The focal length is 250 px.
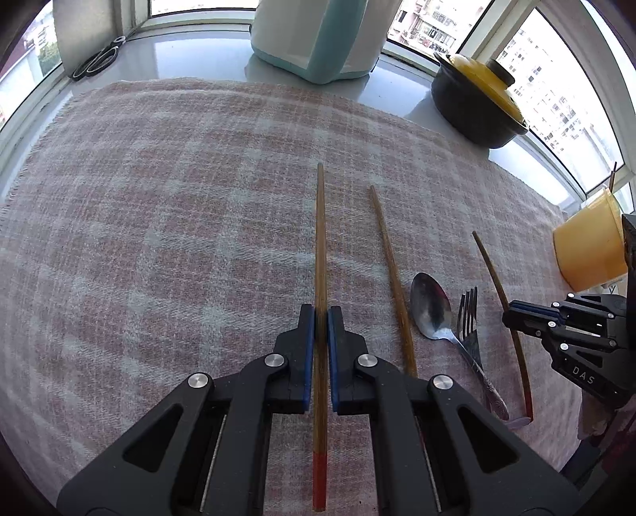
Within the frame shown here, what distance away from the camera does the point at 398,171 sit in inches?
7.65

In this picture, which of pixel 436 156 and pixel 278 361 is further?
pixel 436 156

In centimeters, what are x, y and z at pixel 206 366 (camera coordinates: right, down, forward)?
(-5.8, 6.0, 10.8)

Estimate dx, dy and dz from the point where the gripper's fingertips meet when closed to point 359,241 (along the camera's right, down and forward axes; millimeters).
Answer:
(27, -41, 27)

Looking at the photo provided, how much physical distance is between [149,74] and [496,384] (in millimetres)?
484

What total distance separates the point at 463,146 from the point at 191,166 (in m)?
0.303

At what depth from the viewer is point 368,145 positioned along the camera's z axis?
19.8 cm

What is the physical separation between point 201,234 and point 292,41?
8.36 inches

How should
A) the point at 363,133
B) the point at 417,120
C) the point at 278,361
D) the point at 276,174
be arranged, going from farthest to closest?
the point at 417,120
the point at 363,133
the point at 276,174
the point at 278,361

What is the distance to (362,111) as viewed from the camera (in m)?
0.219

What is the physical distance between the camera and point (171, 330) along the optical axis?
0.357ft

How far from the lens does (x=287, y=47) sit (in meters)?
0.189

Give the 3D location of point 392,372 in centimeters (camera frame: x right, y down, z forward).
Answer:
(2.4, 3.9, 7.0)

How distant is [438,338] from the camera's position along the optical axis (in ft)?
0.476

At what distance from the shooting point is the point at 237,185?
15.1 cm

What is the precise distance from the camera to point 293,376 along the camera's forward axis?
72 mm

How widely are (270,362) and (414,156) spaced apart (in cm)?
21.5

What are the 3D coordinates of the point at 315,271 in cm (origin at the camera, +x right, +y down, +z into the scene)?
(-0.2, 1.1, 13.5)

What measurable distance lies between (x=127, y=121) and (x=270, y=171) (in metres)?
0.156

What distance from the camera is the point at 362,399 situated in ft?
0.211

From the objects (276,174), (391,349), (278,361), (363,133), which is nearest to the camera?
(278,361)

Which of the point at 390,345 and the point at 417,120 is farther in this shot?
the point at 417,120

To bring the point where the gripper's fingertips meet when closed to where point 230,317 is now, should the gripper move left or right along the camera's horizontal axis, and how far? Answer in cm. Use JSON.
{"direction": "left", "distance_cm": 4.7}

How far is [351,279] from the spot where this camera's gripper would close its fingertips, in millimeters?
31

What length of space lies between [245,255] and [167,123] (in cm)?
14.0

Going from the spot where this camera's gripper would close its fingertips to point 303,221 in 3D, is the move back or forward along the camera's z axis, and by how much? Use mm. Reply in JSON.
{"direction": "forward", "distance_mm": 22}

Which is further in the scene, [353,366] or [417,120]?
[417,120]
